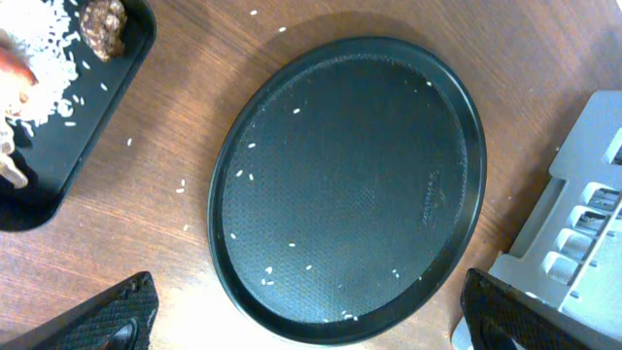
[request] Please estimate how far the surface at (569, 84) lies from the surface at (411, 235).
1. 360 mm 2. 218 mm
[reply] 1
[request] Please estimate how far the surface at (368, 265) lies from the surface at (406, 232).
1. 37 mm 2. 20 mm 3. 67 mm 4. 11 mm
[reply] 3
[request] Please estimate how far the surface at (119, 41) lies from the surface at (312, 240).
1. 261 mm 2. 449 mm
[reply] 1
[request] What's the range from the camera to the surface at (406, 232)?
1. 1051 mm 2. 418 mm 3. 663 mm
[reply] 2
[request] How much distance separates the camera from the surface at (569, 84)?
1. 986 mm 2. 493 mm 3. 247 mm
[reply] 2
